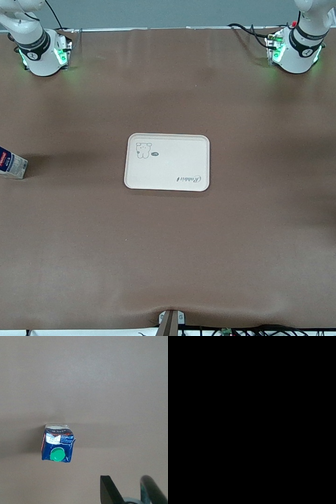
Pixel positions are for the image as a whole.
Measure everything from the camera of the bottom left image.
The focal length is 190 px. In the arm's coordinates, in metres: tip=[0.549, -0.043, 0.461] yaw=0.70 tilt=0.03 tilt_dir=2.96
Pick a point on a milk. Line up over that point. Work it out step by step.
Milk: pixel (57, 448)
Spot straight below the gripper: (54, 415)
Offset right in the picture ≈ 0.009 m
Offset up in the picture ≈ -0.051 m
Picture right, in the arm's axes = (cos(yaw), sin(yaw)) = (cos(0.70), sin(0.70)) = (0.765, 0.644)
Picture up, in the arm's axes = (-sin(yaw), cos(yaw)) = (-0.644, 0.765)
Move = offset right × picture right + offset up × picture up = 0.009 × (0.765, 0.644) + (-0.051) × (-0.644, 0.765) = (0.040, -0.033) m
New position = tip + move = (0.549, -0.043) + (0.040, -0.033) = (0.589, -0.076) m
Length of the move = √(0.040² + (-0.033)²) = 0.052 m
Lined up to begin with (within 0.02 m)? 0.052 ≥ 0.02, so no
